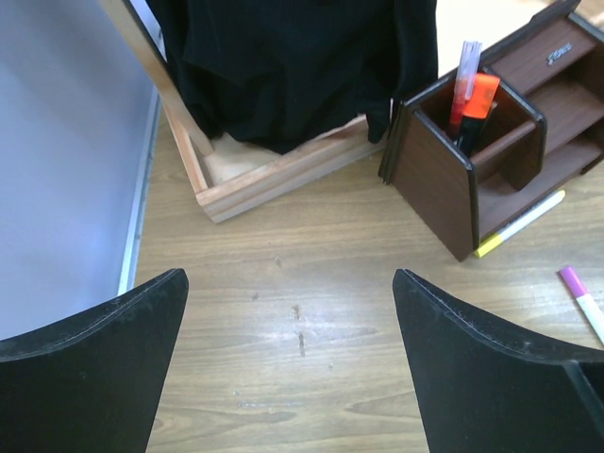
The TCP must translate sideways to align with the yellow-white marker located at 554,198, by 11.0 in right.
The depth at the organiser located at 542,139 is 12.3 in.
To bring the tool in line with the organiser located at 542,139, nudge it right.
Projected onto the approach axis, the distance from the fingertips to the yellow-white marker located at 554,198 comes to 8.0 in.
